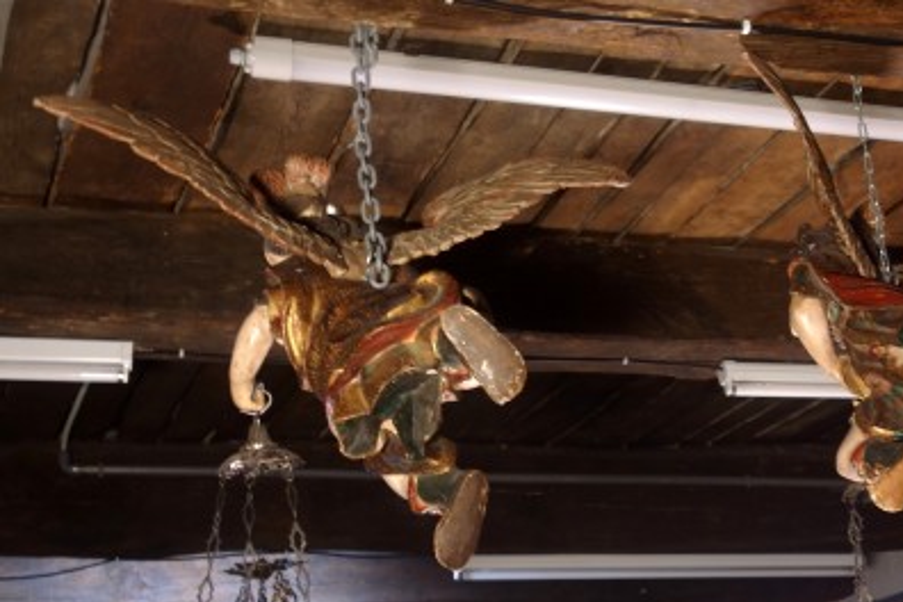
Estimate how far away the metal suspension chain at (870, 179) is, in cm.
250.0
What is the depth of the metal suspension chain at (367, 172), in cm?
215.4
